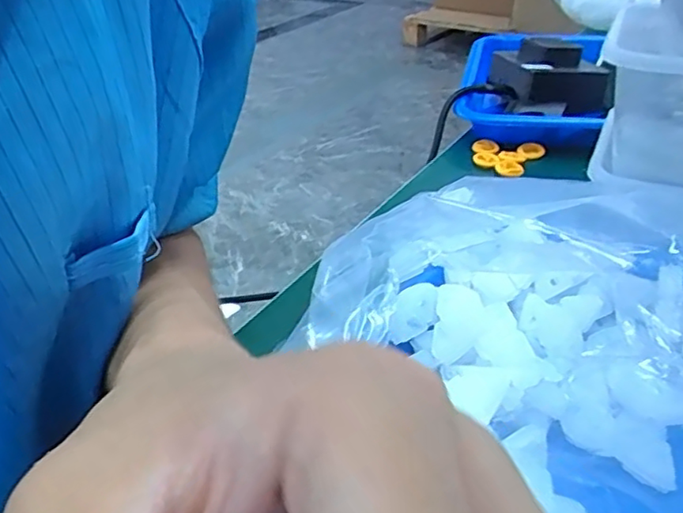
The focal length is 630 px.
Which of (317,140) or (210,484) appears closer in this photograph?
(210,484)

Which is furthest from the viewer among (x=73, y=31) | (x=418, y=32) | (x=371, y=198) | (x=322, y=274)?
(x=418, y=32)

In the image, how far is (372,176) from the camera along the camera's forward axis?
1888 millimetres

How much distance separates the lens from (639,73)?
10.28 inches

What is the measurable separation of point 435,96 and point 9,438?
7.009 ft

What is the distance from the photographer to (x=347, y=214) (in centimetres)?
176.1

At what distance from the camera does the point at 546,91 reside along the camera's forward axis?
64.0cm

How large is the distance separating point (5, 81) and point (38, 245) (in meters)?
0.044

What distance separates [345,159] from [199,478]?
1.917 metres

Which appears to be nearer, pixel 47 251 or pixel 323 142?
pixel 47 251

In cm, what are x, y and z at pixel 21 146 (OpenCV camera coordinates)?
(-8.4, -2.9, 16.4)

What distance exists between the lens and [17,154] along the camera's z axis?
164 millimetres

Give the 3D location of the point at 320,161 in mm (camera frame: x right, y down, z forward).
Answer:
(-67, -303, 1994)

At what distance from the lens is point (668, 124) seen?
27.8 centimetres

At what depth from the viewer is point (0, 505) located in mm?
197

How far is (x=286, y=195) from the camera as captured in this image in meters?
1.861

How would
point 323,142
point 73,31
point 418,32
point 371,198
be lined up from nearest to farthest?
point 73,31
point 371,198
point 323,142
point 418,32

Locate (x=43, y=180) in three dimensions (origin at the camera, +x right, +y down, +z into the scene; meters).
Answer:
(-0.081, -0.021, 0.171)

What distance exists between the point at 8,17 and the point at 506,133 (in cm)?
38.2

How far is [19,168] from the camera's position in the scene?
0.542ft

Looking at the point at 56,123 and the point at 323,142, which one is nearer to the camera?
the point at 56,123

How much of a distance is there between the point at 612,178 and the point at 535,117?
0.178 m
